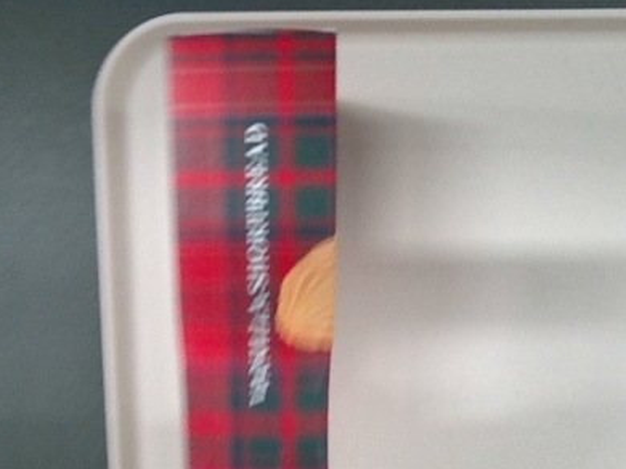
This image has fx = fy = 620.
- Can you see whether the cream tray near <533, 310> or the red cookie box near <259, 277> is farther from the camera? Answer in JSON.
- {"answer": "cream tray"}
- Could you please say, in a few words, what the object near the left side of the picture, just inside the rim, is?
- A red tartan shortbread packet
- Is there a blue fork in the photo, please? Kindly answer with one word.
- No
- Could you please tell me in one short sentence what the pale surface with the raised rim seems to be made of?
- It seems to be made of smooth plastic.
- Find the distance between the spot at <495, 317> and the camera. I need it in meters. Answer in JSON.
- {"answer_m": 0.268}
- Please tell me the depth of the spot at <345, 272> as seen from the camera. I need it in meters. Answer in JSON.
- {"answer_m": 0.262}
